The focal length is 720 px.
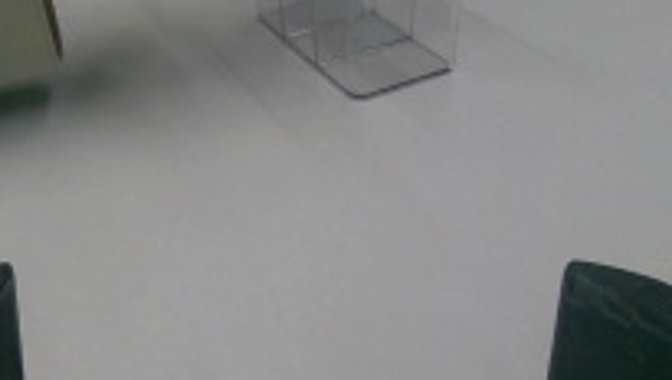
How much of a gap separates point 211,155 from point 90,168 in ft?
0.187

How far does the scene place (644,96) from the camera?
1.162 feet

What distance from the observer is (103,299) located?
0.255 m

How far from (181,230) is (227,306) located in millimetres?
48

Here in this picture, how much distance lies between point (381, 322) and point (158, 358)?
0.077 m

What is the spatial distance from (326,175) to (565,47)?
0.523 ft

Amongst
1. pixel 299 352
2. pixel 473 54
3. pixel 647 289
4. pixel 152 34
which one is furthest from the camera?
pixel 152 34

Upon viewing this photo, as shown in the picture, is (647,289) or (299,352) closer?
(647,289)

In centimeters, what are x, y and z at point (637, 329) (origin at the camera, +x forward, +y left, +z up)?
(8.3, -3.3, -1.6)

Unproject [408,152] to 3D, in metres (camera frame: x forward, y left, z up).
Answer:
(0.325, -0.030, 0.016)

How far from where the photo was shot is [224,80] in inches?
15.12

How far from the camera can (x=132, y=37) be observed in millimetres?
430

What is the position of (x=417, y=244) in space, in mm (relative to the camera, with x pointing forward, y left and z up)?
(277, -30, -21)

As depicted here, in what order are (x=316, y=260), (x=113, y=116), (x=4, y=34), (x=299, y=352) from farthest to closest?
1. (x=113, y=116)
2. (x=4, y=34)
3. (x=316, y=260)
4. (x=299, y=352)

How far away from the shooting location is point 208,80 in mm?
385

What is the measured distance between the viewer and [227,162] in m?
0.324

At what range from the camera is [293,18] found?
1.289 ft

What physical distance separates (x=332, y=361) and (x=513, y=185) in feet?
0.384

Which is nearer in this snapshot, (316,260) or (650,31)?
(316,260)

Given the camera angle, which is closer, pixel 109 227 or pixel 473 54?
pixel 109 227

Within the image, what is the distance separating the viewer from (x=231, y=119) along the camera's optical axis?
352mm

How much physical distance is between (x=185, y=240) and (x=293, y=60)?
6.00 inches

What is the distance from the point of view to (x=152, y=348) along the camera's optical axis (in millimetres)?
235
